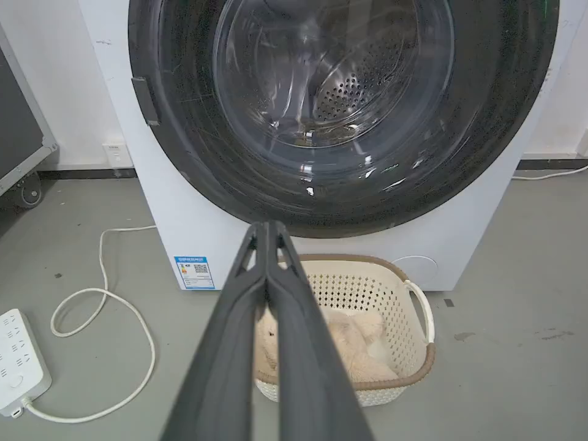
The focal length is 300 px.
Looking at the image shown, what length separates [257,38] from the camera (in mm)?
391

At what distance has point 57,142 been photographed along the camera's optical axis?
40.85 inches

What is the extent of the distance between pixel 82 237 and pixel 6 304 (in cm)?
25.3

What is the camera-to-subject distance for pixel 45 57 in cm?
84.7

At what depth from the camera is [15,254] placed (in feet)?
2.739

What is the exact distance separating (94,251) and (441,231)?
2.935 feet

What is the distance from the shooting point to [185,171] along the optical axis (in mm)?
438

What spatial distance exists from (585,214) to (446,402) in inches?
30.89

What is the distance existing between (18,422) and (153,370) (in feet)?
0.832

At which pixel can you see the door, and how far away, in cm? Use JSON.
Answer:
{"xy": [498, 122], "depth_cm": 38.5}

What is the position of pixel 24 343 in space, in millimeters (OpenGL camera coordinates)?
(-574, -263, -589)

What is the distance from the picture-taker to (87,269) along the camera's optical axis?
78.3cm

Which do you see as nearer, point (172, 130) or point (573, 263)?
point (172, 130)

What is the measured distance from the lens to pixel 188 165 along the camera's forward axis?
1.421 feet

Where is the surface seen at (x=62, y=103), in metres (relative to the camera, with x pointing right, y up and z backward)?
(-0.789, 0.398, -0.945)

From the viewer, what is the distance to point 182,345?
24.14 inches

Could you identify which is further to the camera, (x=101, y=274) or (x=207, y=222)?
(x=101, y=274)

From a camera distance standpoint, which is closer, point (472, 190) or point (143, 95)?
point (143, 95)
